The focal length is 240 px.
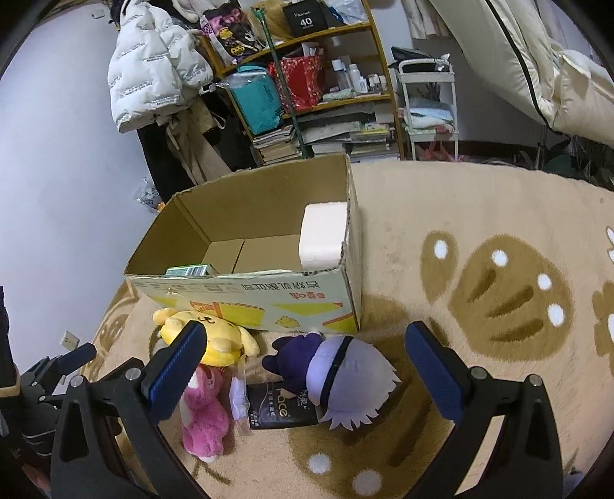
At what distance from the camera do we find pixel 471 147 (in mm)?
994

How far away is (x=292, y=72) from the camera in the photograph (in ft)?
2.461

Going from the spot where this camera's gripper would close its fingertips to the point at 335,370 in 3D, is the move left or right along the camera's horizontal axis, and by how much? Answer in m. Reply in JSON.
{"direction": "right", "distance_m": 0.021}

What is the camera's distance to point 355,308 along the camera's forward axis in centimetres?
18.8

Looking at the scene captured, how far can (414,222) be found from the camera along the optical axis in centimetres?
28.6

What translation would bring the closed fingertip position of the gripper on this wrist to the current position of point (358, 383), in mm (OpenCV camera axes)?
(37, 57, 22)

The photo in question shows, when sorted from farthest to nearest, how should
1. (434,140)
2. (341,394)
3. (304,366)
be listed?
(434,140) > (304,366) > (341,394)

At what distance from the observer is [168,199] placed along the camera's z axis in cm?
103.3

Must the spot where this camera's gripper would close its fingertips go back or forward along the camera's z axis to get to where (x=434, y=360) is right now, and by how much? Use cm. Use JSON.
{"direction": "back", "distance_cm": 5.5}

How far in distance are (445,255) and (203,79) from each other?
1063 millimetres

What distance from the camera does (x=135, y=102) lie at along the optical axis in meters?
0.541

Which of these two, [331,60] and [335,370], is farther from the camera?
[331,60]

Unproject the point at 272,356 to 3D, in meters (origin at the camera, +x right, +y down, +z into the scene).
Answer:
(-0.030, 0.092, 0.198)

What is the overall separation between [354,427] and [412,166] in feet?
1.319

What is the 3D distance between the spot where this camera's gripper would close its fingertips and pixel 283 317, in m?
0.083

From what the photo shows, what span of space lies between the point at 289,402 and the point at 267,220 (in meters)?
0.224

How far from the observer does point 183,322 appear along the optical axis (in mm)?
204

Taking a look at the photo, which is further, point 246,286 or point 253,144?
point 253,144

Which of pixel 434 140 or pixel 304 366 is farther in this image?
pixel 434 140

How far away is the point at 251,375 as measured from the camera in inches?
8.69

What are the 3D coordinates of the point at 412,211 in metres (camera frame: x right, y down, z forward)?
(0.147, -0.059, 0.299)

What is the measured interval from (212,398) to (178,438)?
0.320 feet

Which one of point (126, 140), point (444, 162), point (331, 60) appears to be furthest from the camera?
point (126, 140)

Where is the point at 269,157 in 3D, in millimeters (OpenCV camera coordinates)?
(-177, -473, 1083)

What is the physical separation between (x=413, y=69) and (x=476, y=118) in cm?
65.4

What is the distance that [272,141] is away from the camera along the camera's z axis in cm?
100.3

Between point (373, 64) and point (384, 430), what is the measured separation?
4.137 feet
